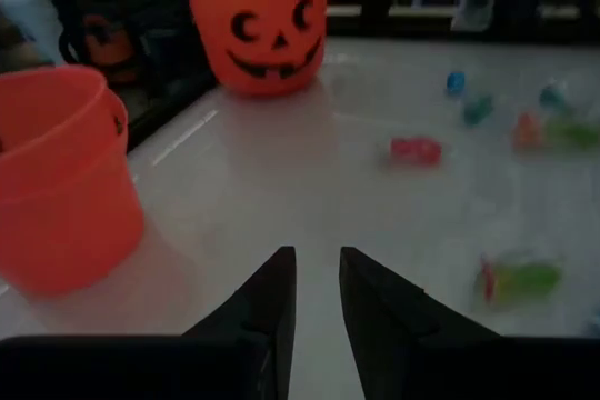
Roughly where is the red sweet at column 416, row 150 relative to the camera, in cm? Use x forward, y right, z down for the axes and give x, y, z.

31.9, 11.3, -4.7

